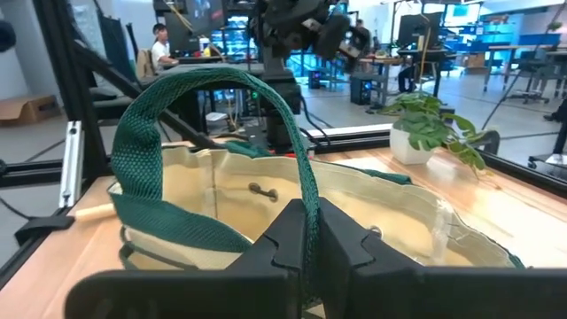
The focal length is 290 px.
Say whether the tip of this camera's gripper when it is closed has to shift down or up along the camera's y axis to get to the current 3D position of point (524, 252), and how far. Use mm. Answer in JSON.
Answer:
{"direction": "down", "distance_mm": 82}

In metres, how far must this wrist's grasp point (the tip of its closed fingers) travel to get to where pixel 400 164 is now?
0.503

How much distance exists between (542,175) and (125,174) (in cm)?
59.7

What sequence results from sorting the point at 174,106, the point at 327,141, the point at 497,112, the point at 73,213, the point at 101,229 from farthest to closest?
1. the point at 497,112
2. the point at 174,106
3. the point at 327,141
4. the point at 73,213
5. the point at 101,229

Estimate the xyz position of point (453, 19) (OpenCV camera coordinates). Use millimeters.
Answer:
(3079, -2531, 5095)

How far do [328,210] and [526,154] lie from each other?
3.615m

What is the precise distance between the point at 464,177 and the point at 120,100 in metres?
0.985

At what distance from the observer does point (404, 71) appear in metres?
4.565

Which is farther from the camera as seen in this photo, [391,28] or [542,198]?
[391,28]

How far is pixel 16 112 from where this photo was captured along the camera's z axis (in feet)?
13.099

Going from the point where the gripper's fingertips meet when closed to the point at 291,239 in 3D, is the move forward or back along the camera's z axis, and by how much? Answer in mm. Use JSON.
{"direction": "back", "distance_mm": 38}

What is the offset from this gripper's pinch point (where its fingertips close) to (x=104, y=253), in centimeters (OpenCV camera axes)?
(-21.5, 8.8, 22.1)

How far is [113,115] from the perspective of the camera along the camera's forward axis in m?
0.929

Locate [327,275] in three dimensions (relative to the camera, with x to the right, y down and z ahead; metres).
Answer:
(0.014, 0.033, 0.084)

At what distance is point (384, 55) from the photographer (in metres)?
4.806

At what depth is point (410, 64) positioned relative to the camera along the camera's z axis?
14.240 ft

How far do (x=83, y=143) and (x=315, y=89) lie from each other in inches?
232.38

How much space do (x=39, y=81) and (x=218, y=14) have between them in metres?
5.202

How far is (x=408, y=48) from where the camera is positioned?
4.147m

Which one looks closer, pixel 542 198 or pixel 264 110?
pixel 542 198

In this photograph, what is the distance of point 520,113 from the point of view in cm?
428.2

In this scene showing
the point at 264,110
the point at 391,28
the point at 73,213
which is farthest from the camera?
the point at 391,28

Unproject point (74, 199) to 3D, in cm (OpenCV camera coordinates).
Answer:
(-32.0, 5.9, 44.5)

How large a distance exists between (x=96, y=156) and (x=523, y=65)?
6.555m

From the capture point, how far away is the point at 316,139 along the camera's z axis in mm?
650

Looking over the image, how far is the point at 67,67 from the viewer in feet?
1.511

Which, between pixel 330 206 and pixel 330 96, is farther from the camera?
pixel 330 96
